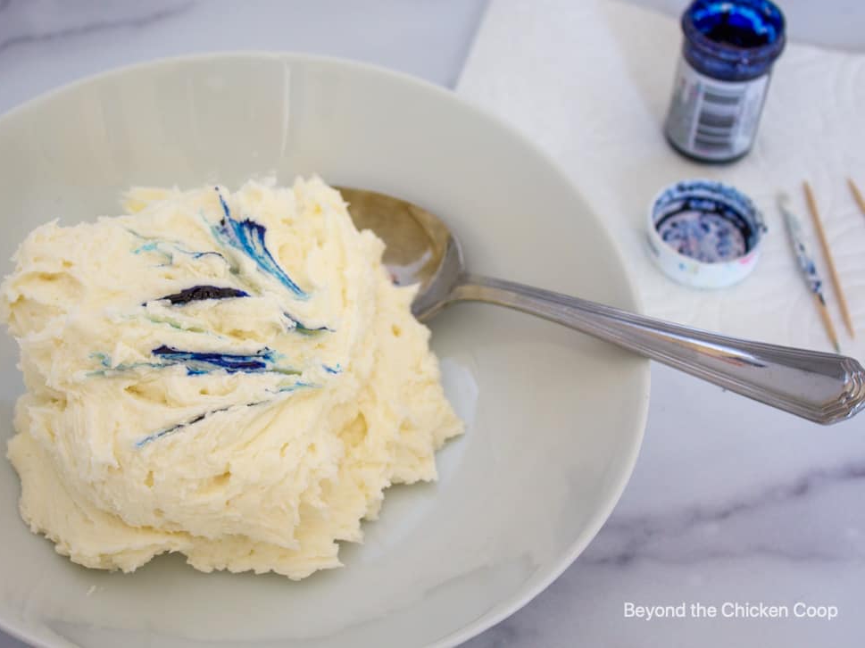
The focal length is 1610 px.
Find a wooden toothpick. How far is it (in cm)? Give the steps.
Position in the image: (828, 259)
Endpoints: (805, 182), (852, 337)
Size in the image = √((852 - 805)² + (337 - 182)²) = 162 px
Actual size ≈ 4.5 cm
Distance from the camera = focal length × actual size / size in the image = 1610 × 4.5 / 162 = 44.7 cm
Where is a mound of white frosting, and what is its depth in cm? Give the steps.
Position in the image: (215, 380)
Endpoints: (25, 380), (436, 380)
Size in the image = 436 - 25 = 411 px
Actual size ≈ 9.9 cm
Distance from the camera = focal length × actual size / size in the image = 1610 × 9.9 / 411 = 38.8 cm
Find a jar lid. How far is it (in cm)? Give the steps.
Position in the image: (704, 234)
Endpoints: (647, 215), (759, 252)
Size in the image = √((759 - 647)² + (252 - 215)²) = 118 px
Actual size ≈ 3.3 cm
Distance from the camera = focal length × actual size / size in the image = 1610 × 3.3 / 118 = 45.0 cm
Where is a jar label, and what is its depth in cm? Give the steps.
Position in the image: (714, 113)
Endpoints: (668, 112), (760, 117)
Size in the image = √((760 - 668)² + (117 - 112)²) = 92 px
Actual size ≈ 2.7 cm
Distance from the camera = focal length × actual size / size in the image = 1610 × 2.7 / 92 = 47.2 cm
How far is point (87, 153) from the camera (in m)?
0.440
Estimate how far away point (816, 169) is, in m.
0.475
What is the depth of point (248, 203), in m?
0.410
